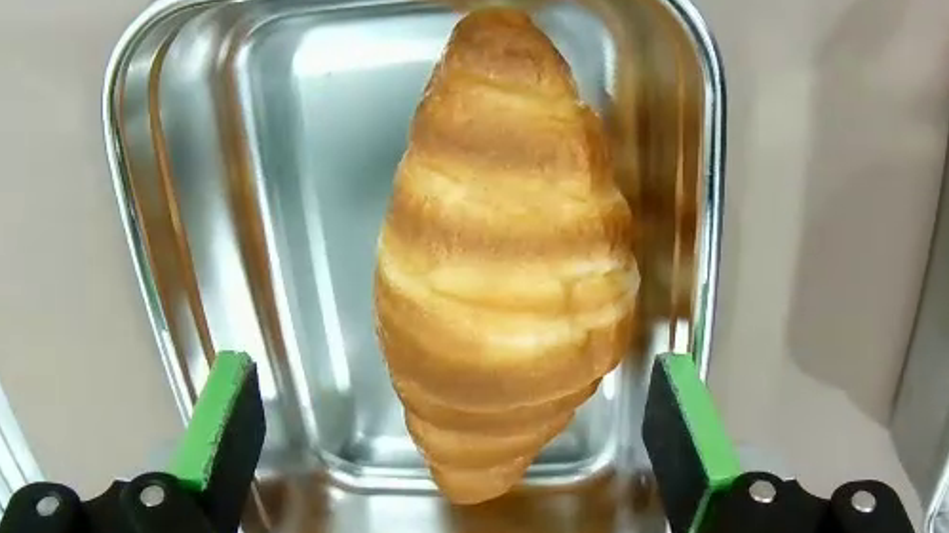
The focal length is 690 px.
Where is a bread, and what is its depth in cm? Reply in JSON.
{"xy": [506, 257], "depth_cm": 15.1}
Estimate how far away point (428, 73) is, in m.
0.179
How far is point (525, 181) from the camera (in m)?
0.152
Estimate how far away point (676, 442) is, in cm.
10.9
